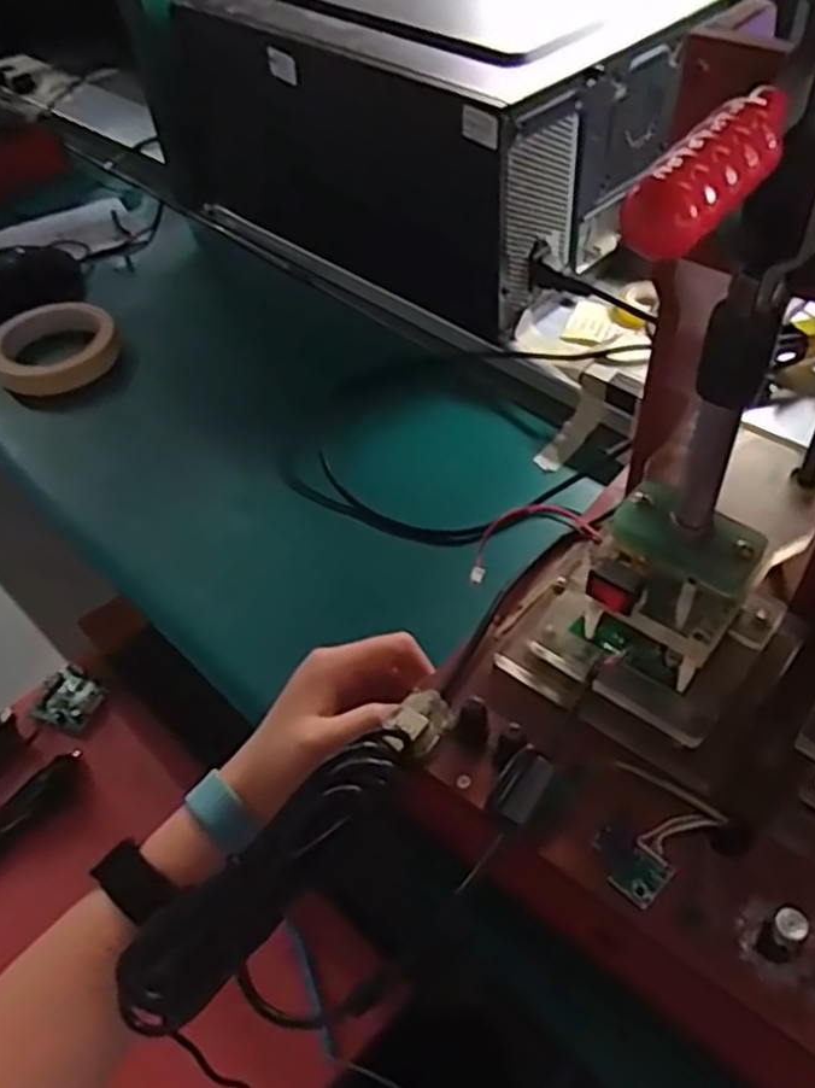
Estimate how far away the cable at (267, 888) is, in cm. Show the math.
Edges: (395, 732), (123, 1020)
Actual size: about 16.8 cm
Size in pixels = sqrt((395 - 123)^2 + (1020 - 732)^2) = 396 px
Focal length: about 840 px
Depth = focal length * actual size / size in pixels = 840 * 16.8 / 396 = 35.6 cm
